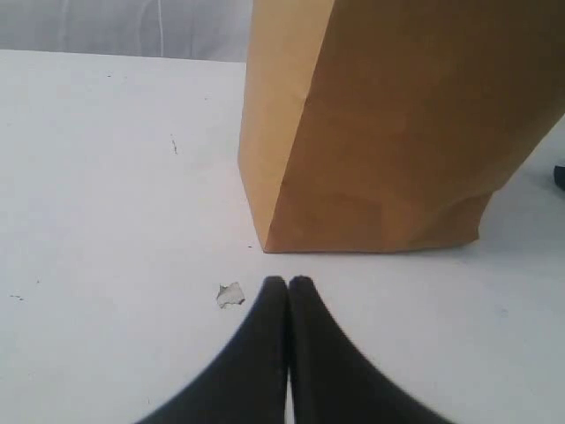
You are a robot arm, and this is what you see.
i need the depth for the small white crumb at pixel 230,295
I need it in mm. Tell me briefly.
The small white crumb at pixel 230,295 appears at a camera distance of 311 millimeters.
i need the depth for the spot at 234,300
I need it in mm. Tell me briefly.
The spot at 234,300 appears at a camera distance of 307 millimeters.
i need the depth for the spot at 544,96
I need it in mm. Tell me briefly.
The spot at 544,96 appears at a camera distance of 266 millimeters.
